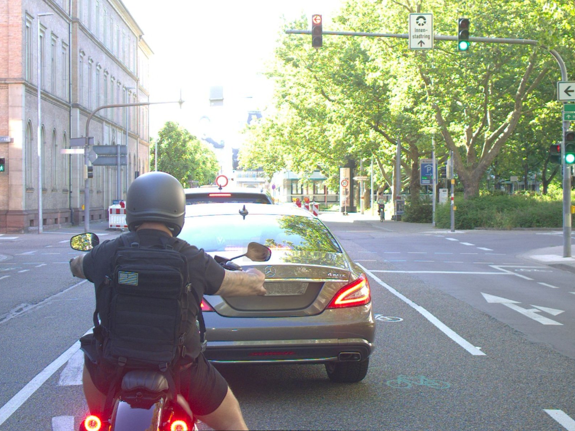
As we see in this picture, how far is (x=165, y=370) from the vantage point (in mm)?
4857

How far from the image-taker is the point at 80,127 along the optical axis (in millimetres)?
60101

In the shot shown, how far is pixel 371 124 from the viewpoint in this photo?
78099 mm

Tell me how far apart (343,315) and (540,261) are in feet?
70.2

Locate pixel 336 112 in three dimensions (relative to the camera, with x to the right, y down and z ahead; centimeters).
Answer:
(304, -630, 7573)

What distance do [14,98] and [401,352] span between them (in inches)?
1515

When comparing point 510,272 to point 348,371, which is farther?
point 510,272

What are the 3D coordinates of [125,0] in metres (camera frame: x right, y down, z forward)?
(-9.91, -13.06, 75.00)

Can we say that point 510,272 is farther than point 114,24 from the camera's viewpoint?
No

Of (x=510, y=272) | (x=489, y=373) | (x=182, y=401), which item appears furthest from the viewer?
(x=510, y=272)

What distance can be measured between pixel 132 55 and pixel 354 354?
238 feet

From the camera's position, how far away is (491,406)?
9007 millimetres

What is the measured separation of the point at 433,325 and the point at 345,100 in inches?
2469

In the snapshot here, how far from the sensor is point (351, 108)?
75.9 metres

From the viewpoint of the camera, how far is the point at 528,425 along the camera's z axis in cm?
829

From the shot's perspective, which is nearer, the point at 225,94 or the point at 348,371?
the point at 348,371

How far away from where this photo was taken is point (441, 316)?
15.5 metres

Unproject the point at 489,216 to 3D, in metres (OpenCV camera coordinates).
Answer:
(8.94, 0.03, 54.69)

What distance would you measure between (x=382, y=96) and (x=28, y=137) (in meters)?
27.1

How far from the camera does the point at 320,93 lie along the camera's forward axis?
249 ft

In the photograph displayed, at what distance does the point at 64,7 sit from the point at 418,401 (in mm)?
48445

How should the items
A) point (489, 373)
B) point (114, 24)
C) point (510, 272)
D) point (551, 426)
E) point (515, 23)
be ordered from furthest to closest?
point (114, 24), point (515, 23), point (510, 272), point (489, 373), point (551, 426)

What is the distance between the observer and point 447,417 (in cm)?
860
